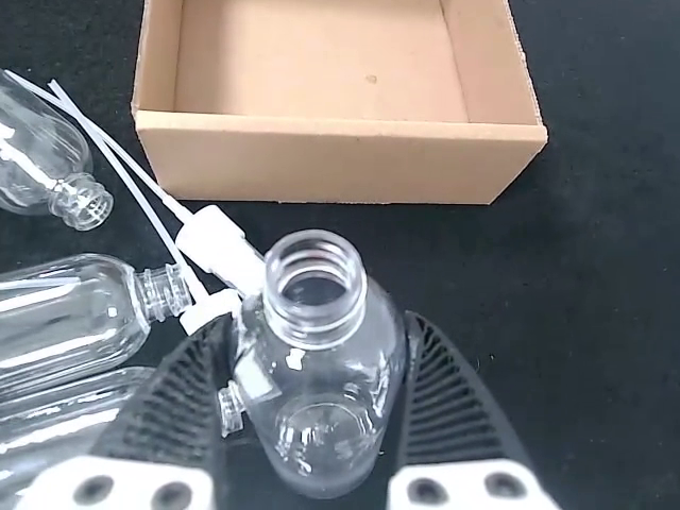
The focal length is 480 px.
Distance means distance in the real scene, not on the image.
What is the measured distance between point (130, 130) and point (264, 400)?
0.501ft

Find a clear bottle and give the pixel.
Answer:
[320,409]

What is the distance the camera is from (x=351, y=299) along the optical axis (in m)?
0.102

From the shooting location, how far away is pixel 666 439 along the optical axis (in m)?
0.196

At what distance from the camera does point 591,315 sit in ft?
0.703

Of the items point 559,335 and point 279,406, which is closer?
point 279,406

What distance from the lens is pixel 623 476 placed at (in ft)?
0.619

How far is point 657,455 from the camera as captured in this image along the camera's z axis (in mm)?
193

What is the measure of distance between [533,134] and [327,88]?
0.101 m

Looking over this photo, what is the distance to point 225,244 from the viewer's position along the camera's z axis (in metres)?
0.178

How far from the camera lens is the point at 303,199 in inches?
8.24

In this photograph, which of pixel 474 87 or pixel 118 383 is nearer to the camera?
pixel 118 383

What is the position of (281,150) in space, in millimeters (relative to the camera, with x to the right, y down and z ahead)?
(-19, -36, 174)

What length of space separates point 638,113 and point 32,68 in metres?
0.303

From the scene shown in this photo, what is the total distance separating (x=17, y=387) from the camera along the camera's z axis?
0.153 meters

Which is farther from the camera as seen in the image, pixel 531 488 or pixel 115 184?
pixel 115 184

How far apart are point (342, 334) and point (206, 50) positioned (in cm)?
18.3

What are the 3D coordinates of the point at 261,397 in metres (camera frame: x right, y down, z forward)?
(-0.017, 0.035, 0.114)
